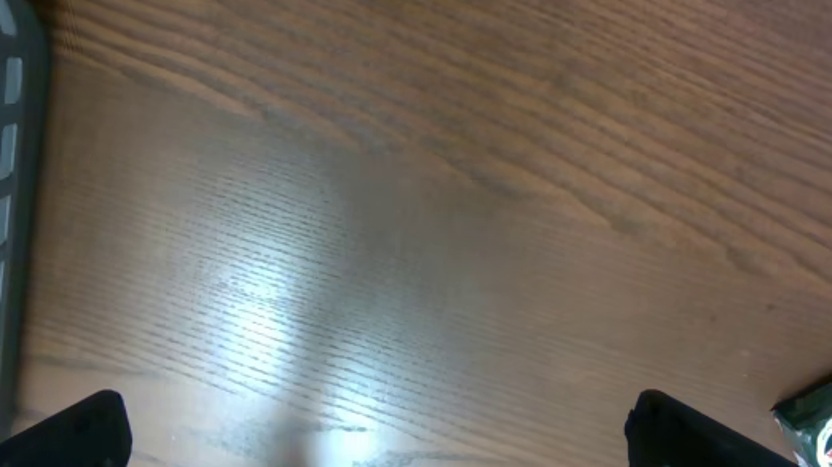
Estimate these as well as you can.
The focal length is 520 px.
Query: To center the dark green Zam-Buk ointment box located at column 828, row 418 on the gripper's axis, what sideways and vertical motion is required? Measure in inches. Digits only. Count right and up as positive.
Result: 11.9, -7.3
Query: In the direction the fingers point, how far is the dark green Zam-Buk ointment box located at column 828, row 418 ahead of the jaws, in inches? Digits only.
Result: 7.3
